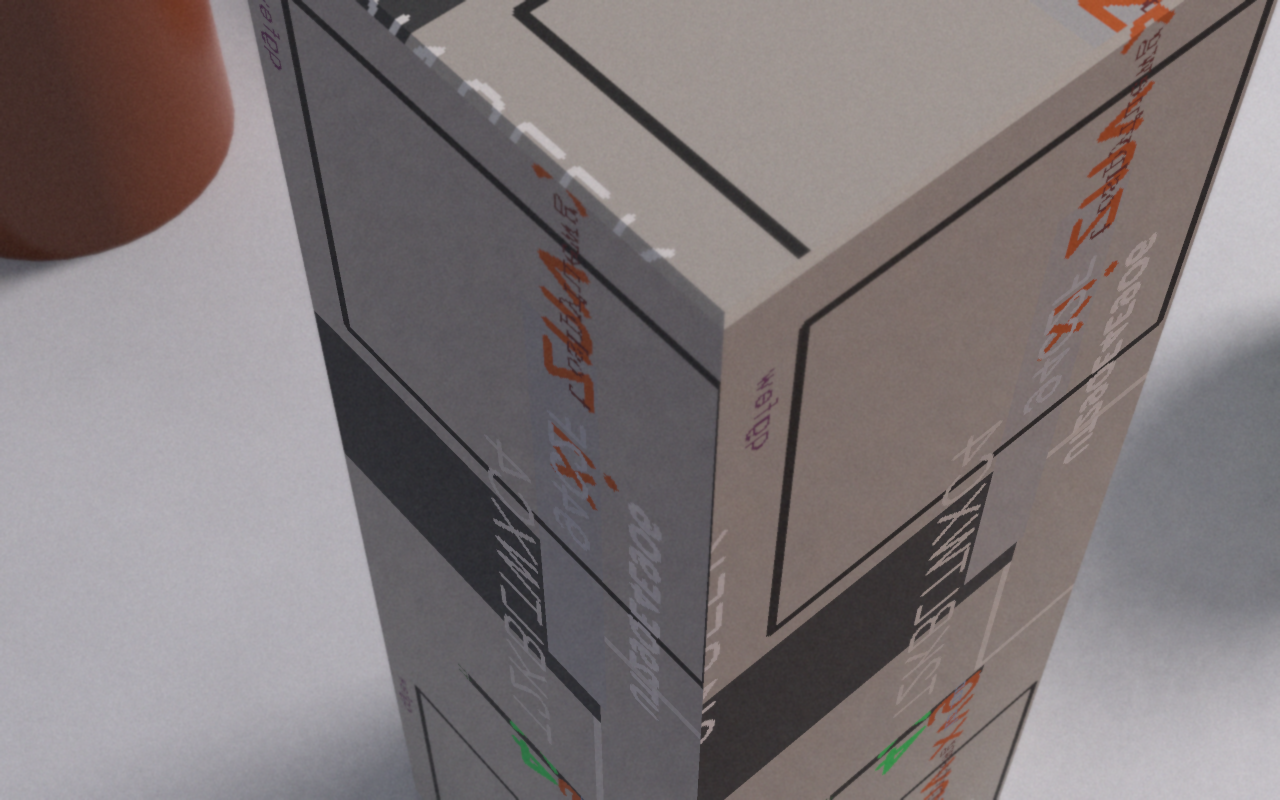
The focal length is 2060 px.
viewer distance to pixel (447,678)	29.1cm.
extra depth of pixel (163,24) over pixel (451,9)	21.4cm.
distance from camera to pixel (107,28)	37.9cm.
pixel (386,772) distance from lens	35.5cm.
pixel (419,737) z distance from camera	32.7cm.
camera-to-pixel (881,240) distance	16.9cm.
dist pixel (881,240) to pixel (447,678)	14.1cm.
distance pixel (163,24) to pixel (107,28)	1.5cm.
